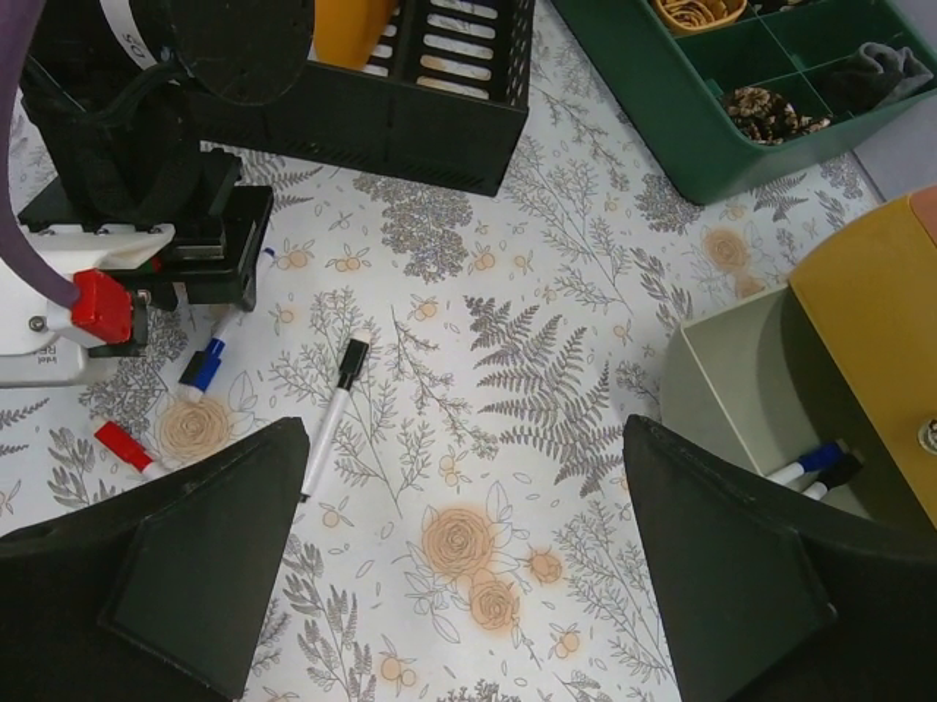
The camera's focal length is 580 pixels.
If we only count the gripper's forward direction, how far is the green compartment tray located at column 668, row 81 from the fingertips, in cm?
35.3

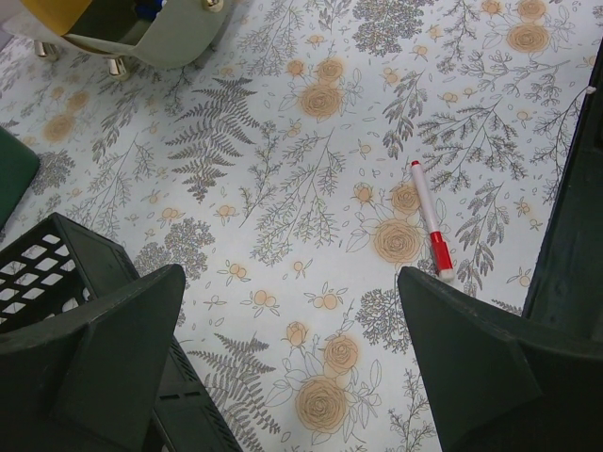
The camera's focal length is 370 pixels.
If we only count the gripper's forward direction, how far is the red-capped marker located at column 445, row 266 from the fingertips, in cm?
8.4

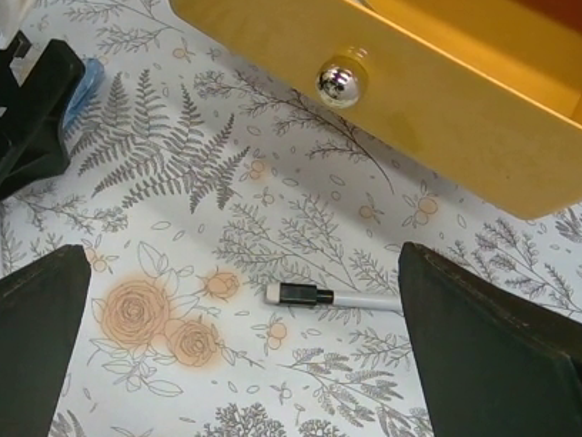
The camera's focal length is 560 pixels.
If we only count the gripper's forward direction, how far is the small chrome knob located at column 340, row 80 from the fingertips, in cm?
11.1

